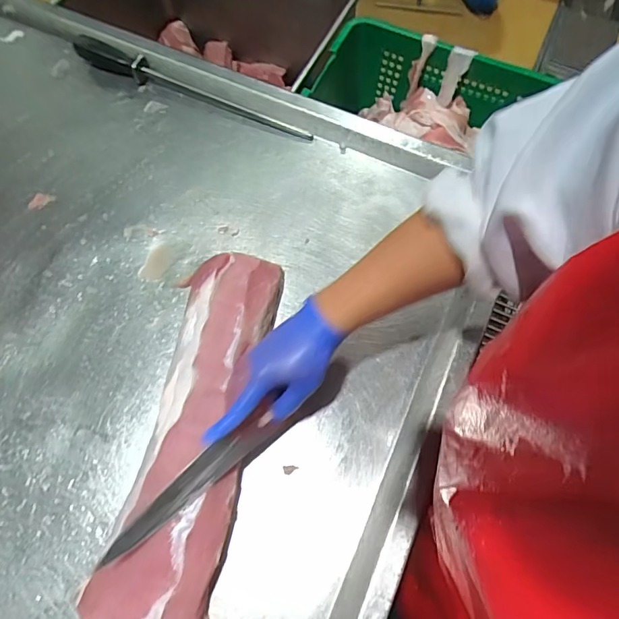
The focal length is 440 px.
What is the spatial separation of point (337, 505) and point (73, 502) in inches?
11.81

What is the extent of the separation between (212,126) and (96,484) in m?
0.529

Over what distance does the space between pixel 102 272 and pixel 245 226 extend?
207mm

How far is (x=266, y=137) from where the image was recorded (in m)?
0.674

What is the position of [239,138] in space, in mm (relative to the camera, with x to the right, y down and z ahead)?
(-109, -265, 676)

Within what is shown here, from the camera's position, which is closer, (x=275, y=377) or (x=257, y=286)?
(x=275, y=377)

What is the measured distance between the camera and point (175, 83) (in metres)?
0.699

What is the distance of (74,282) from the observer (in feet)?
1.938

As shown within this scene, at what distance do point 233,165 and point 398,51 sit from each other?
53.7 cm

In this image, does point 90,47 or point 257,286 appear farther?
point 90,47

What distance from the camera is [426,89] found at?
0.979m

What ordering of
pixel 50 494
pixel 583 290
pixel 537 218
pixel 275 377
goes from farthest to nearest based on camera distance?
pixel 50 494
pixel 275 377
pixel 537 218
pixel 583 290

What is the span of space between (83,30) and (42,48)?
0.238 feet

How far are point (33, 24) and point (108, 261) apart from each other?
0.478 meters

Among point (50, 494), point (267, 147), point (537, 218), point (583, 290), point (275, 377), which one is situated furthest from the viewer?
point (267, 147)

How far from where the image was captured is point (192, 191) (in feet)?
2.120

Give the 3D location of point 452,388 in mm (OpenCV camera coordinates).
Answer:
(168, 93, 514)

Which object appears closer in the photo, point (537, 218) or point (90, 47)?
point (537, 218)

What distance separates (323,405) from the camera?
1.759 feet

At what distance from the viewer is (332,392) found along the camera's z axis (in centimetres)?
54.0

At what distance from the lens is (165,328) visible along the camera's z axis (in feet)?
1.870

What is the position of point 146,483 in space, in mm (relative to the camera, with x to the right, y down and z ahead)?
(-168, 180, 449)

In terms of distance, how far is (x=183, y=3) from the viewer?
1.370 m
